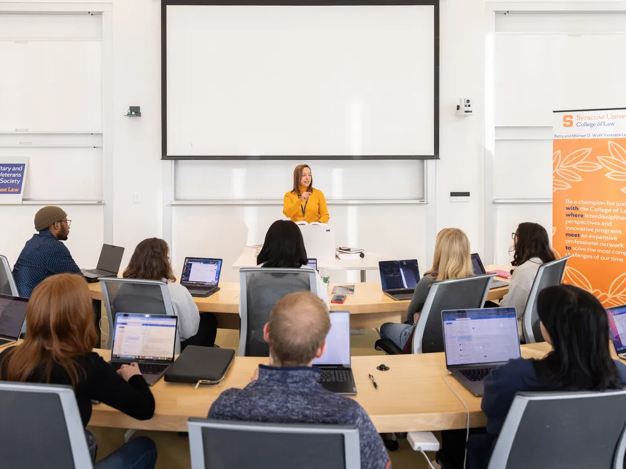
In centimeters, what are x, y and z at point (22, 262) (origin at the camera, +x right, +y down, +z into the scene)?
(-200, 19, 316)

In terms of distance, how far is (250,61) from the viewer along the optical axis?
5.54m

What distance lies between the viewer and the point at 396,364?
76.5 inches

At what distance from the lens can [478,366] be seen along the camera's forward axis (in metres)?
1.86

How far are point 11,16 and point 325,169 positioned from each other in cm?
433

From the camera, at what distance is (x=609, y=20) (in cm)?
584

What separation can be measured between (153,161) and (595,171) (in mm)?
4865

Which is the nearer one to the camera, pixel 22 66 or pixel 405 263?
pixel 405 263

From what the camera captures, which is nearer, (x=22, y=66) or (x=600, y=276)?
(x=600, y=276)

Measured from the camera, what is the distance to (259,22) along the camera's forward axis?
5.49 metres

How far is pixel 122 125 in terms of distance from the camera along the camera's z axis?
5623 mm

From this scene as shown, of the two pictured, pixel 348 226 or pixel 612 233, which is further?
pixel 348 226

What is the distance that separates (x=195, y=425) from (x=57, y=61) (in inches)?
240

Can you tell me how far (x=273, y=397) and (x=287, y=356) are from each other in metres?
0.14

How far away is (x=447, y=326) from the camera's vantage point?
1.86 meters

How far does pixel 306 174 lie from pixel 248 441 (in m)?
4.06

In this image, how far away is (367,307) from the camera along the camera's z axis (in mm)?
2931

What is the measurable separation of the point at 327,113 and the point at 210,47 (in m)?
1.60

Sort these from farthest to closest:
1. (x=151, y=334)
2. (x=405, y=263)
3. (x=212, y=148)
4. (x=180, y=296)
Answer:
1. (x=212, y=148)
2. (x=405, y=263)
3. (x=180, y=296)
4. (x=151, y=334)

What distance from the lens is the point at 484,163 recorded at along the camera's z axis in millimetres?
5795

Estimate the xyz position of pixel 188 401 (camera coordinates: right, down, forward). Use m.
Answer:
(-0.43, 0.58, 1.60)

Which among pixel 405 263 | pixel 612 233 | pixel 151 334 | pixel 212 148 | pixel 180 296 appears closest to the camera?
pixel 151 334

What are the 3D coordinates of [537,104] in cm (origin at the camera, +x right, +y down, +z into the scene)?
(287, -166, 584)
